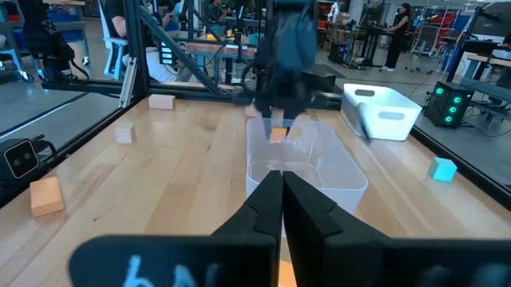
What side-to-side motion aligns the claw with the tub at (307, 163)? Tell me briefly.
Looks like 0.085 m to the right.

Report the distance the tub at (307, 163) lies ahead of the fingertips along the gripper's heading. Tell me briefly.
0.336 m forward.

